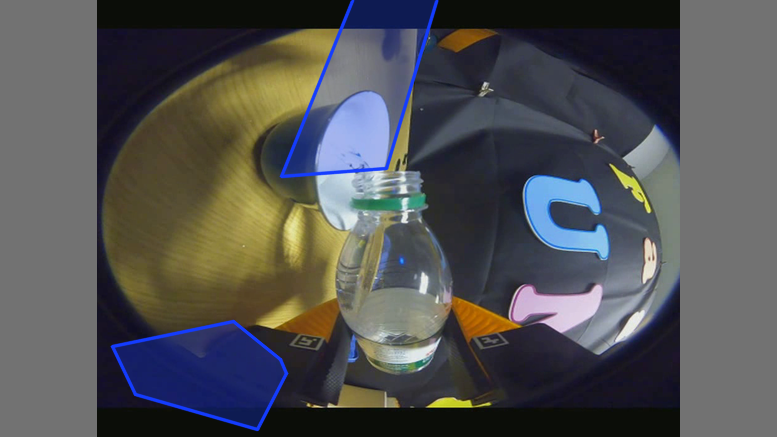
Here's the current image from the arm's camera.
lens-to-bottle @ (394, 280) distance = 0.085 meters
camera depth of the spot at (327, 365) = 0.056 meters
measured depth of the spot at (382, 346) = 0.090 meters
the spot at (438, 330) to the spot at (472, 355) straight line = 0.034 meters
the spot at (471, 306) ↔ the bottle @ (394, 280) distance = 0.063 meters
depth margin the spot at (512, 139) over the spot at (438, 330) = 0.307 meters
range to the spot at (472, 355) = 0.059 meters
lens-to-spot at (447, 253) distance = 0.440 meters
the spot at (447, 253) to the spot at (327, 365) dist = 0.418 meters
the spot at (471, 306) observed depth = 0.106 meters
